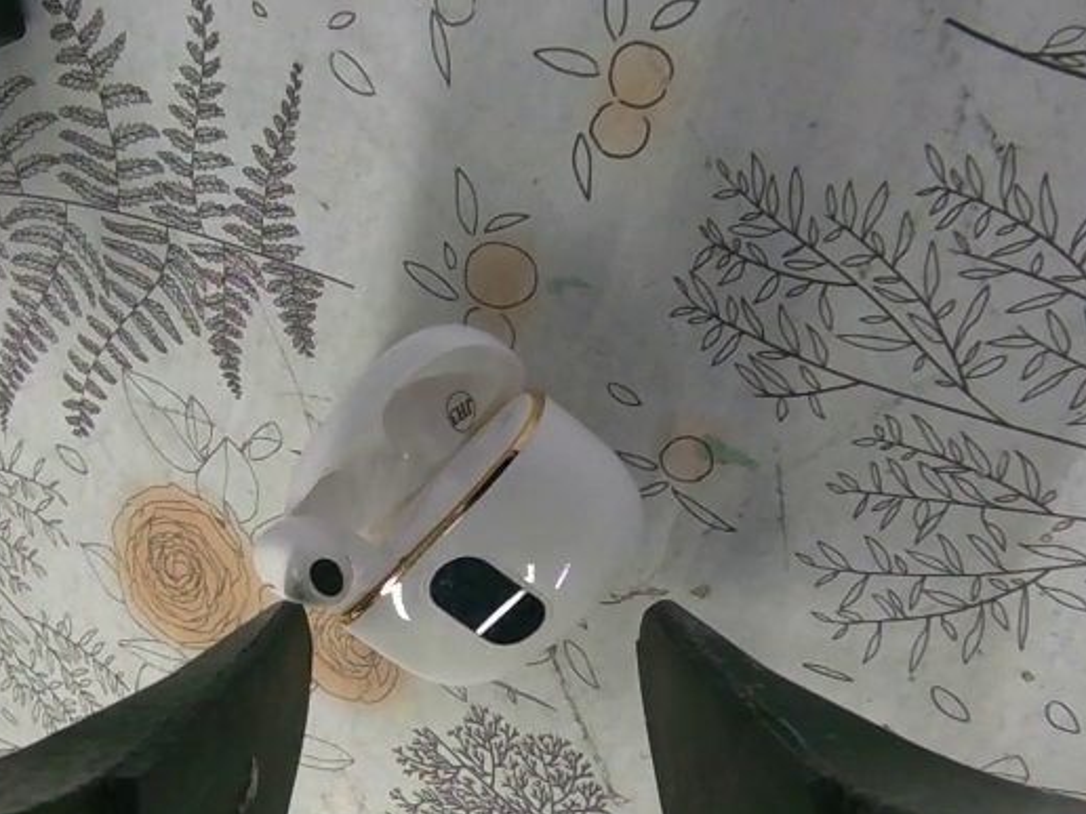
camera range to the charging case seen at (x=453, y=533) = 13 cm
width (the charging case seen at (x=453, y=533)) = 5 cm
